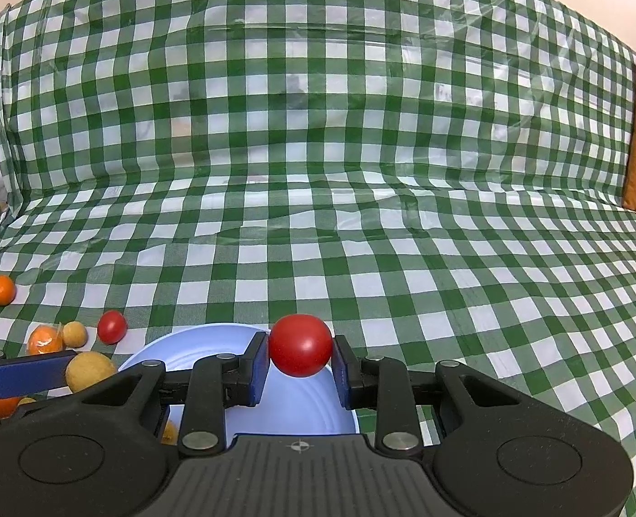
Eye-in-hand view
What's the z-distance of the spot at (314, 195) from the camera, in centimetres? Format: JSON

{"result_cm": 48.3}

Does the red tomato at (300, 345) or the spot at (456, 263) sit farther from the camera? Format: JSON

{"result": "spot at (456, 263)"}

Tell me the distance from the camera to the spot at (444, 63). Give it in centimetres. Format: JSON

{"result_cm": 47.7}

